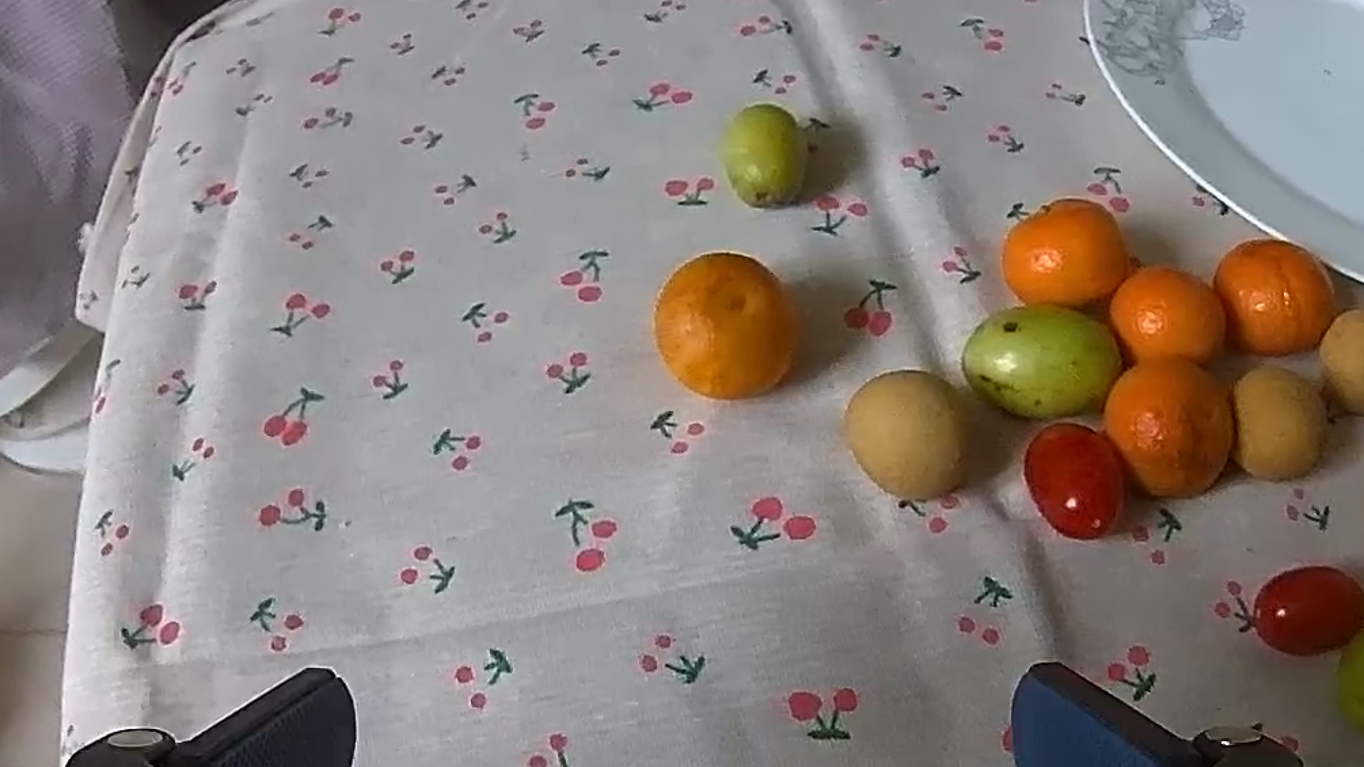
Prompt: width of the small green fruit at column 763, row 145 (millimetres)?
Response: approx. 24 millimetres

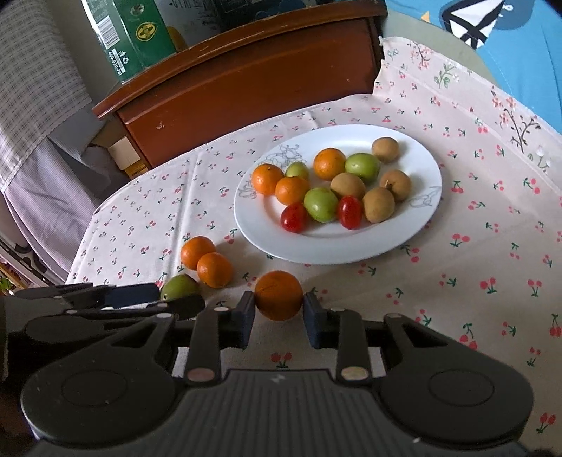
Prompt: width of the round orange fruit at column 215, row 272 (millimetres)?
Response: approx. 31 millimetres

